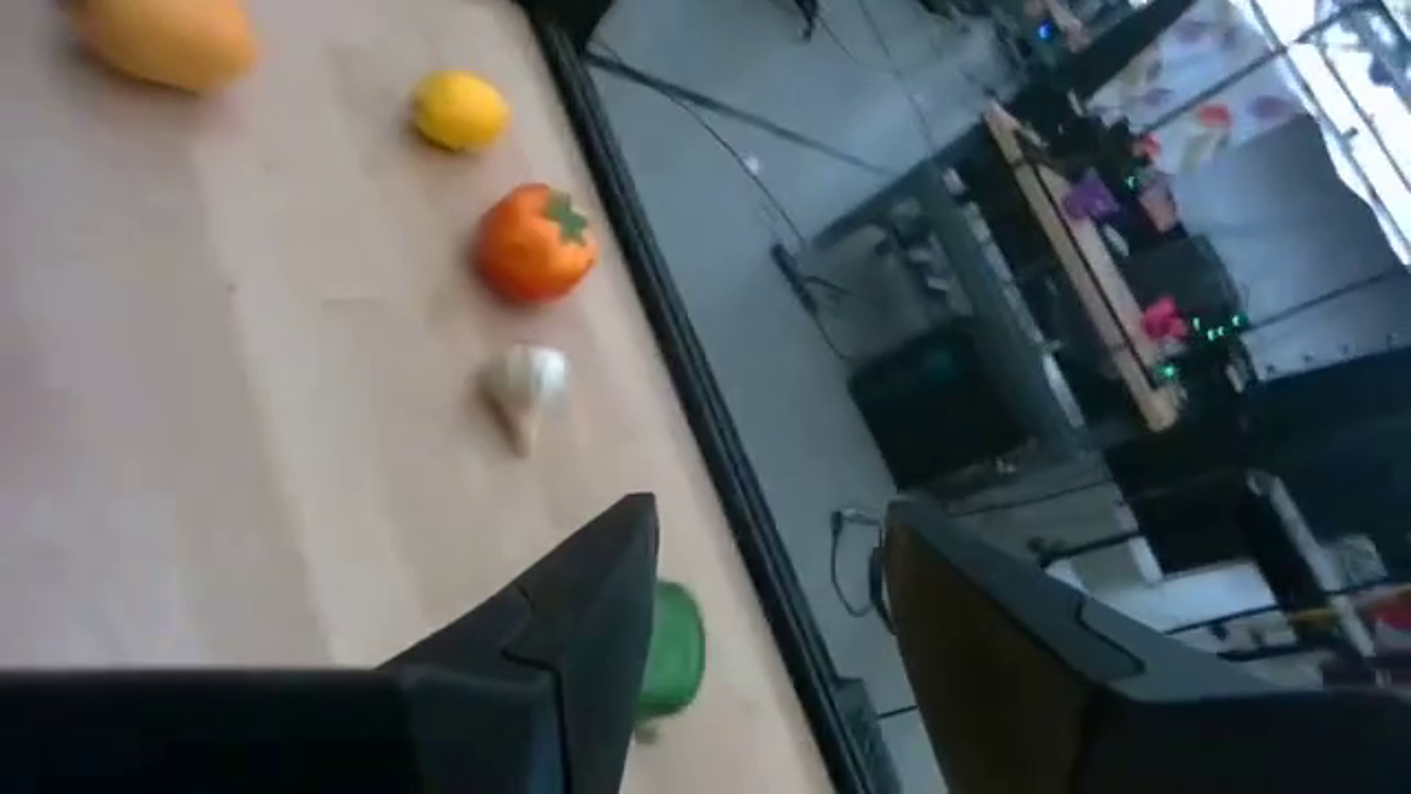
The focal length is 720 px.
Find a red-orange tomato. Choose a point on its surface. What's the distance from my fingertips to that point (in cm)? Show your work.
Where the fingertips would meet: at (781, 522), depth ~ 10.9 cm
Red-orange tomato: at (536, 245), depth ~ 45.9 cm
Ahead = object depth - fingertip depth = 45.9 - 10.9 = 35.0 cm
Right of the fingertips ~ -12.4 cm
Down from the fingertips ~ -11.8 cm
Distance = sqrt(ahead**2 + right**2 + down**2) = sqrt(35.0**2 + (-12.4)**2 + (-11.8)**2) = 39.0 cm
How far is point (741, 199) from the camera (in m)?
2.690
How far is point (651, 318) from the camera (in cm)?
59.9
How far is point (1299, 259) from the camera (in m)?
3.151
